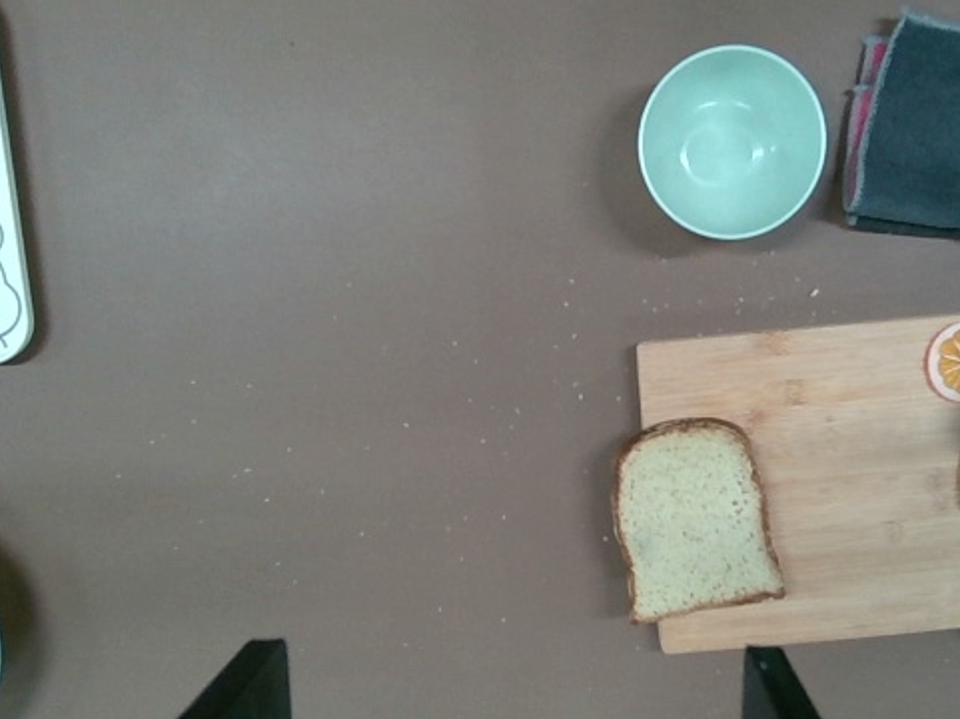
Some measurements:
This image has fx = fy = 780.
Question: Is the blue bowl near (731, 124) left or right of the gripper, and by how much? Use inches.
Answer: 4.8 in right

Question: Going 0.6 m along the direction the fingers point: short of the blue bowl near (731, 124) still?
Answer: Nope

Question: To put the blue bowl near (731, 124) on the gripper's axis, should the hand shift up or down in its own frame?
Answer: Up

